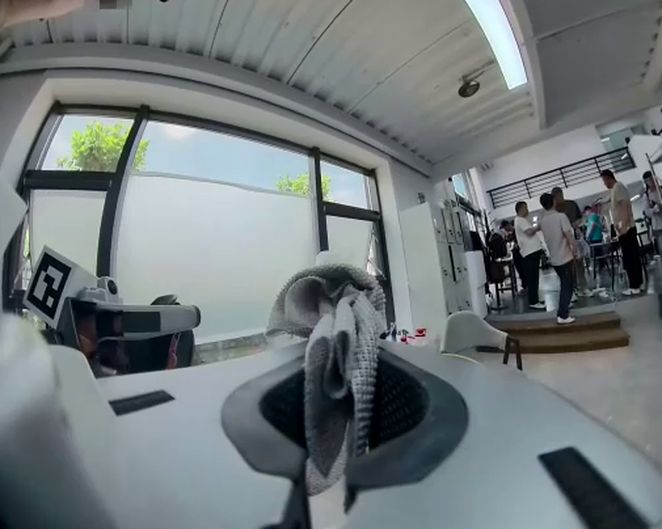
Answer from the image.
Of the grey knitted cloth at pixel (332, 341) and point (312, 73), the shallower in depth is the grey knitted cloth at pixel (332, 341).
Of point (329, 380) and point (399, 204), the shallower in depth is point (329, 380).
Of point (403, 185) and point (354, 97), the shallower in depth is point (354, 97).
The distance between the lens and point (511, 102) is 4 ft.
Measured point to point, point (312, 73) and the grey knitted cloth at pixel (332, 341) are 7 ft apart.
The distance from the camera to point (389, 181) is 7 ft.
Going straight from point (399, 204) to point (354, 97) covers 4 ft.
